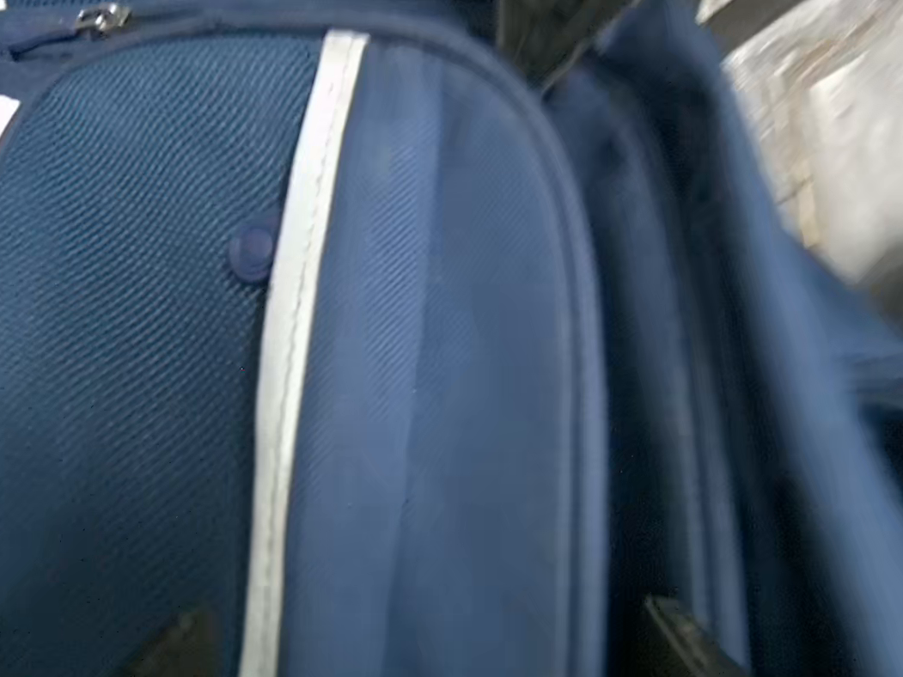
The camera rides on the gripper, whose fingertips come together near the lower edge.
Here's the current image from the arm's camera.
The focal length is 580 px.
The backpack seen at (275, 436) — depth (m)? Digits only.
0.099
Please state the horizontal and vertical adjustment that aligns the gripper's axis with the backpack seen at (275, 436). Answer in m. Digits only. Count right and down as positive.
-0.028, -0.026
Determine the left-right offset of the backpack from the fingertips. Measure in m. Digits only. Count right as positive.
-0.028
